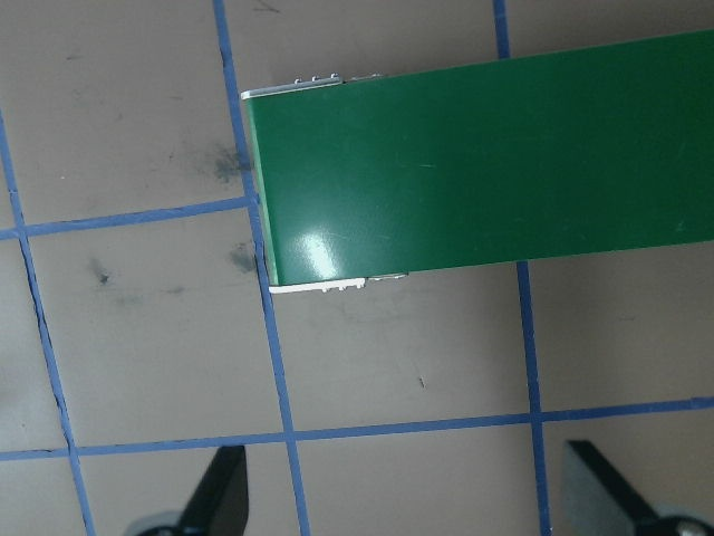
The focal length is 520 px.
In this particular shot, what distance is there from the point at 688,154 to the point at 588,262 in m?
0.123

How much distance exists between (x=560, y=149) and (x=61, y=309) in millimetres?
495

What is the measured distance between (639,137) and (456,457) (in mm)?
326

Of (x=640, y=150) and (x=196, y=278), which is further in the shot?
(x=196, y=278)

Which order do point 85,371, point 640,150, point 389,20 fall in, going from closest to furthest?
point 640,150 < point 389,20 < point 85,371

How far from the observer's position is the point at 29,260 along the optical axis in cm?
52.2

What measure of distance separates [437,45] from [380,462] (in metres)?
0.395

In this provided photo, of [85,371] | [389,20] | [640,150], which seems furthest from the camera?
[85,371]

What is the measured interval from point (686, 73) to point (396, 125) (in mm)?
208

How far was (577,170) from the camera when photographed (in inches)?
15.01

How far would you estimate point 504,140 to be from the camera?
0.385m

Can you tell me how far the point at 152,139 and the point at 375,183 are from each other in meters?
0.234

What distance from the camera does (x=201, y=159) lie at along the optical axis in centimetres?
48.6

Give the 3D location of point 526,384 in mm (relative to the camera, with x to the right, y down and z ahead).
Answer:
(152, 112, 483)

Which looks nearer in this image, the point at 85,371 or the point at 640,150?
the point at 640,150

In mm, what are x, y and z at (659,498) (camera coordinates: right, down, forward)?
(280, 221, 485)

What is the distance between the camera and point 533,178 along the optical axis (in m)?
0.386

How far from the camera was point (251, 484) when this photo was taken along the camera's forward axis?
0.532 metres

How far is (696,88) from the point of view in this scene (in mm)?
364

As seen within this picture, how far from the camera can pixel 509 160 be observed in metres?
0.386

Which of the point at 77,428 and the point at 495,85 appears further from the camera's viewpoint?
the point at 77,428

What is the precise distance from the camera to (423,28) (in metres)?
0.445

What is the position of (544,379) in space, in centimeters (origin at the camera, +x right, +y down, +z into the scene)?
(16.9, 10.6, 48.0)
